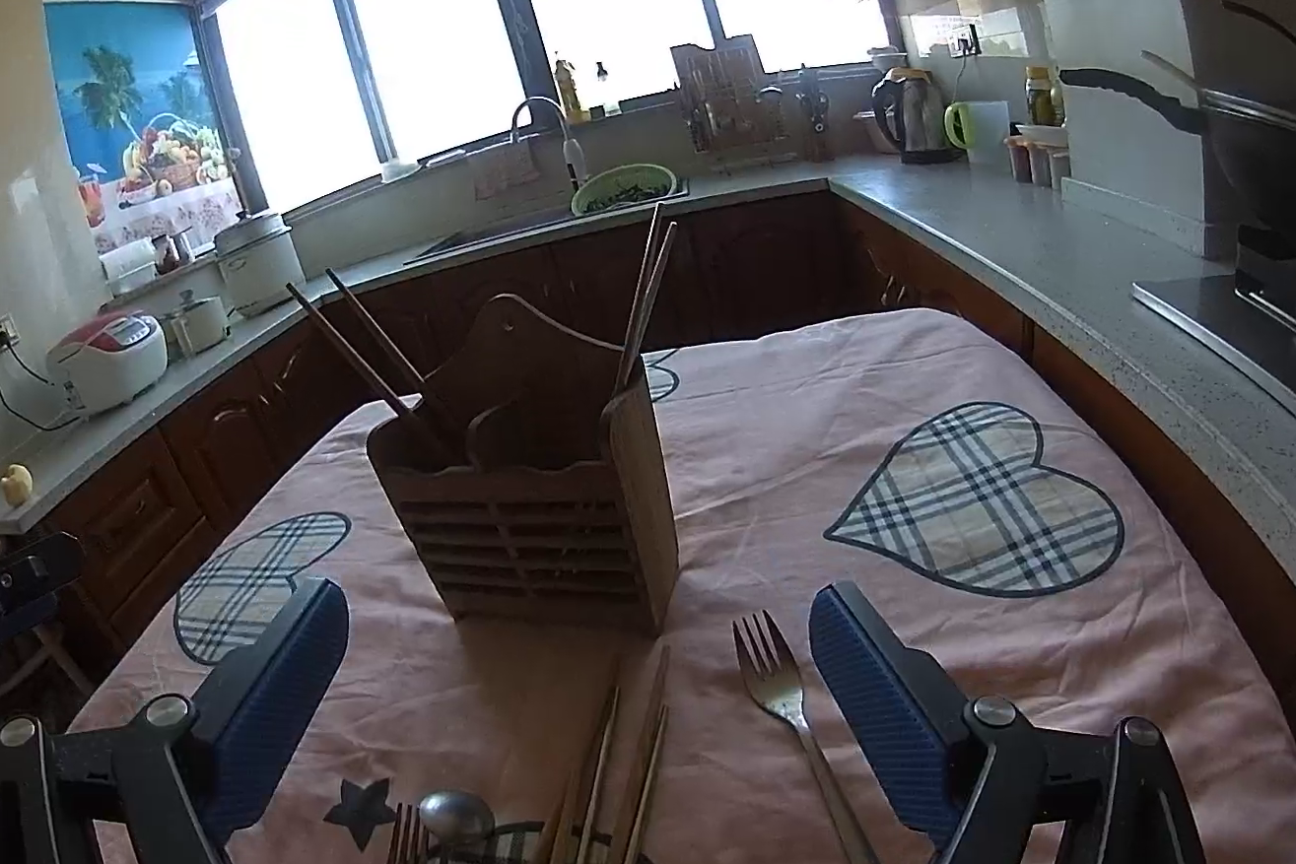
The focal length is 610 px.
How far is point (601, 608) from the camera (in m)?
0.335
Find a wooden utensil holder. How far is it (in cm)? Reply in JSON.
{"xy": [542, 515], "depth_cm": 31.2}
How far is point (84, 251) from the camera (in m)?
1.356
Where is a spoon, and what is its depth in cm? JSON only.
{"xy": [456, 816], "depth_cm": 24.1}
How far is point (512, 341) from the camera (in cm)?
34.4
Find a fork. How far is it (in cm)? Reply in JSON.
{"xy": [799, 735], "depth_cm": 24.0}
